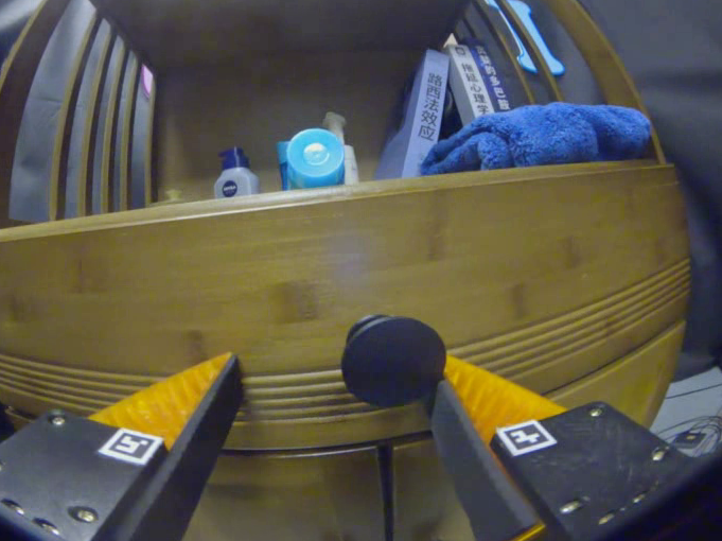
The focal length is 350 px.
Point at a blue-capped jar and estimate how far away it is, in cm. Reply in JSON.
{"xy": [313, 157], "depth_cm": 17.6}
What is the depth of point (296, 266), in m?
0.153
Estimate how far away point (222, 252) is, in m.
0.151
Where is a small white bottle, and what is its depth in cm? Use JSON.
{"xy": [235, 175], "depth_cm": 43.6}
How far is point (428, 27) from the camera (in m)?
0.495
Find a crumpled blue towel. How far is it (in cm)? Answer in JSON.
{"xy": [541, 136], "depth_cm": 18.5}
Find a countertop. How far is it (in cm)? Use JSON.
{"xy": [192, 206], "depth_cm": 15.9}
